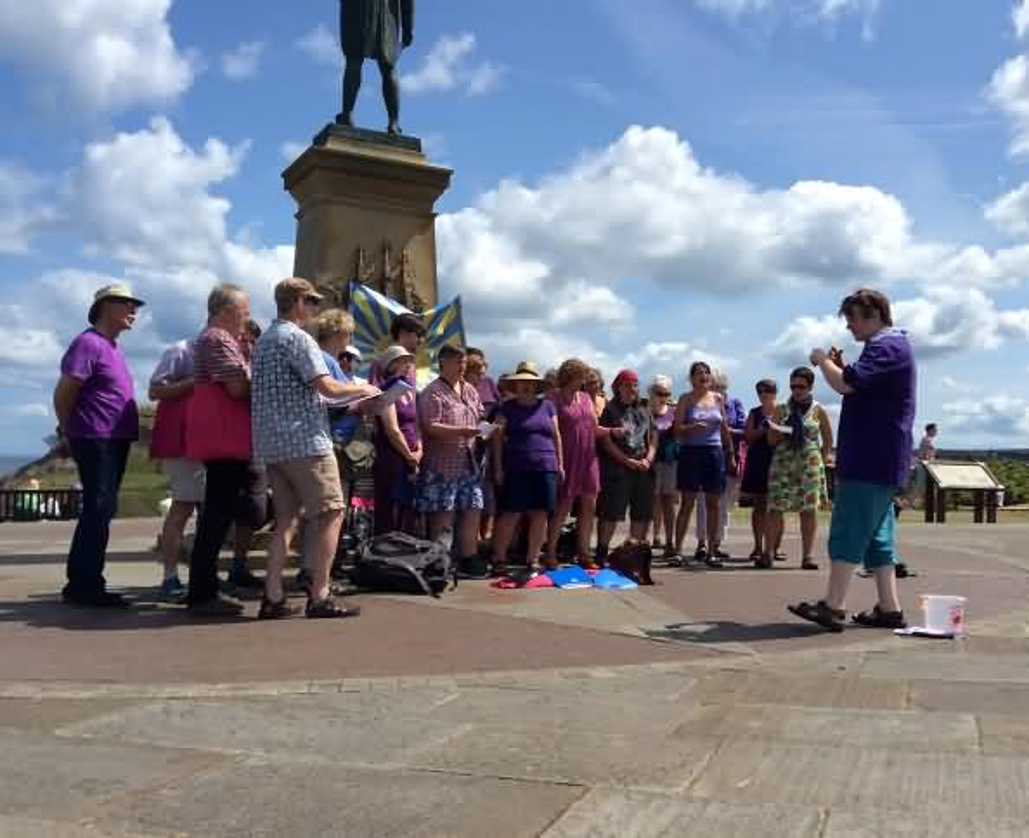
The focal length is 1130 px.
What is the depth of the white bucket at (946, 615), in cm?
575.0
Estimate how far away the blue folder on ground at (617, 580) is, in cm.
774.6
